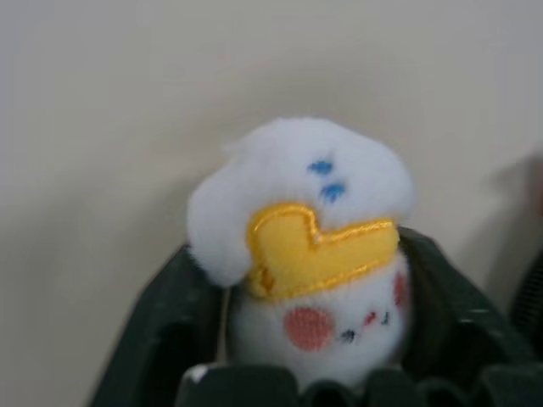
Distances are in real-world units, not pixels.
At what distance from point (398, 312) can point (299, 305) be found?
0.077 feet

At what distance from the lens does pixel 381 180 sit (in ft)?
0.252

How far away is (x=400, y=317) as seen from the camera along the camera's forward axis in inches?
2.89

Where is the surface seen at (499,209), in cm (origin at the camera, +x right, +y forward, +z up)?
(7.9, 11.4, -0.2)

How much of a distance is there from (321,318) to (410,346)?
26mm

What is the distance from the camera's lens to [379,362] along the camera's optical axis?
0.072 meters

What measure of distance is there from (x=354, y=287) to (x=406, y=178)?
32 mm

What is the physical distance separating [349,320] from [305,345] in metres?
0.010

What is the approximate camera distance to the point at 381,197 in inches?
2.97

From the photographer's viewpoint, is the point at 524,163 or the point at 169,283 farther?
the point at 524,163

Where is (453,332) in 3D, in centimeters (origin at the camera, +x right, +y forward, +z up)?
(3.5, 6.3, -2.4)

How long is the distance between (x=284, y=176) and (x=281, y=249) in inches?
0.60

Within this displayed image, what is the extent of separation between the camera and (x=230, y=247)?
0.070 metres

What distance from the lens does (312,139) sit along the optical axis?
76mm

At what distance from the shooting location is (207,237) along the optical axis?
72 millimetres

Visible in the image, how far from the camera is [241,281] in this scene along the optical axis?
0.073 metres

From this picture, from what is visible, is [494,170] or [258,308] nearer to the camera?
[258,308]

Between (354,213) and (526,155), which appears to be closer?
(354,213)

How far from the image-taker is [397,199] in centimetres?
7.8

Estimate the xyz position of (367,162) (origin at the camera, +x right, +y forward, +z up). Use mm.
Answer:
(22, 77, 10)
